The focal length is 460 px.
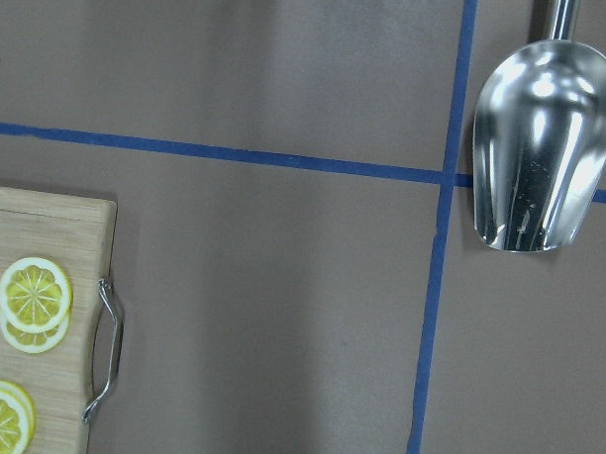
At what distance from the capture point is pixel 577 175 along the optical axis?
0.320 m

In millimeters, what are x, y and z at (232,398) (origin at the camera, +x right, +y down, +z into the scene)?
(-57, 137, 368)

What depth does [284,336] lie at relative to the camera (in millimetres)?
365

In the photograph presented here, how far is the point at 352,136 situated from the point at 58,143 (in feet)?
0.796

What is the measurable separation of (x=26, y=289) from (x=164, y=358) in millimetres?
120

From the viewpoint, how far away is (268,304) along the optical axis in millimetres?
366

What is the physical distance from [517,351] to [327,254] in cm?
16.2

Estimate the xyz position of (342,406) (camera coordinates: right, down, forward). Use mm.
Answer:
(31, 141, 362)

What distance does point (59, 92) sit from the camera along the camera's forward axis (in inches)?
14.92

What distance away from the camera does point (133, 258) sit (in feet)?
1.228

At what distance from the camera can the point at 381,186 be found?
35.9cm

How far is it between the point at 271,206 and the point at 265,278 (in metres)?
0.058

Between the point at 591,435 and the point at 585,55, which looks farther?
the point at 591,435

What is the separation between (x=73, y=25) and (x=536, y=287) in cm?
42.7

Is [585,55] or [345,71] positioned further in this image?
[345,71]

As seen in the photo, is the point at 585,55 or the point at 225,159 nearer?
the point at 585,55

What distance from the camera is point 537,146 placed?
0.320 metres

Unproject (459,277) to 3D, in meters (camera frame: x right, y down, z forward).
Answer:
(0.121, 0.039, 0.354)

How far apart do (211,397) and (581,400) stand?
11.22 inches

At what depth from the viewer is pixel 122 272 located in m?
0.375

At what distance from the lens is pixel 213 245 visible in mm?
369
